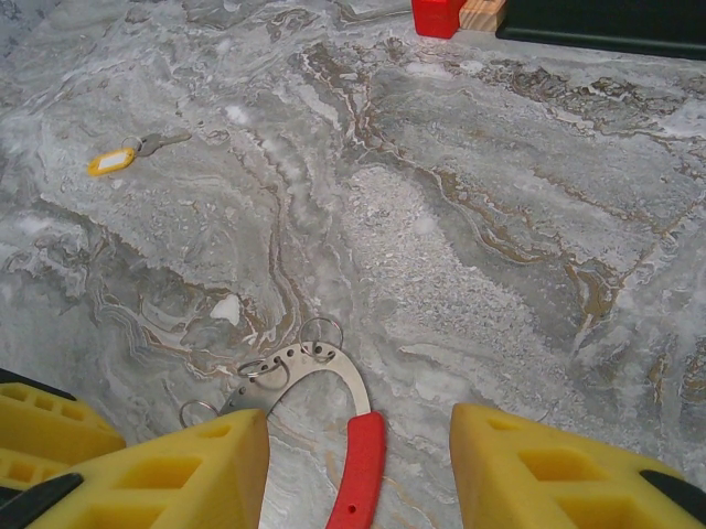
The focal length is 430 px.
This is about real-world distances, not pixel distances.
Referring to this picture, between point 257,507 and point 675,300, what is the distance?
19.7cm

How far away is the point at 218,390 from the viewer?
23.4cm

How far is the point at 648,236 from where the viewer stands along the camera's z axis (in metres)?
0.208

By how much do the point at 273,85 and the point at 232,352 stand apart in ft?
0.757

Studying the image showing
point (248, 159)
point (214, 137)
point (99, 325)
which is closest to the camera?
point (99, 325)

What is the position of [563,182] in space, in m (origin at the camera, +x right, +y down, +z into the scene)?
(0.115, -0.046, 0.236)

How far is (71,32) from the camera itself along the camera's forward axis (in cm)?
54.1

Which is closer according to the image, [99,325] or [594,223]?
[594,223]

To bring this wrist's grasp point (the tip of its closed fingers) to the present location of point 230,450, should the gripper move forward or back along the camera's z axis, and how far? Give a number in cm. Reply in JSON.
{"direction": "back", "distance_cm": 2.1}

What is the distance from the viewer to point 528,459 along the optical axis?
0.232 ft

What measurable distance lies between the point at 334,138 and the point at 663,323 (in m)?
0.223

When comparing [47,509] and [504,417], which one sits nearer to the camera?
[47,509]

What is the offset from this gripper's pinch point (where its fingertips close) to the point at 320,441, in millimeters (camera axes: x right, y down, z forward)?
(-17, 49, 112)

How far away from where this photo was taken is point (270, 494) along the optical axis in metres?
0.200

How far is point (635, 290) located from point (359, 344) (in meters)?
0.134

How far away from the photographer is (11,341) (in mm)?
299

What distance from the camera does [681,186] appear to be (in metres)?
0.216

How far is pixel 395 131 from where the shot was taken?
292 millimetres

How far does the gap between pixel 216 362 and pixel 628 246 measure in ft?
0.734

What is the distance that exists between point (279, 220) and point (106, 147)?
0.717 feet

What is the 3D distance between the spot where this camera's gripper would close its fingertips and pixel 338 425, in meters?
0.121

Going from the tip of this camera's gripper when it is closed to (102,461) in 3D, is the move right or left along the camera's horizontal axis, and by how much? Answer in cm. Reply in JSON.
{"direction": "left", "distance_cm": 4.2}

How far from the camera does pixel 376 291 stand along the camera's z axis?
0.237 m

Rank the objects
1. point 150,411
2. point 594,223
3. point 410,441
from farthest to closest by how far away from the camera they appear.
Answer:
point 150,411 → point 594,223 → point 410,441

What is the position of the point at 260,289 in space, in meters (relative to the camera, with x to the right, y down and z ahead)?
(-0.056, 0.015, 0.259)

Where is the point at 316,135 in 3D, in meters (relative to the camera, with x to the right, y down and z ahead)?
(-0.028, -0.095, 0.313)

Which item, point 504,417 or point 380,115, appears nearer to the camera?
point 504,417
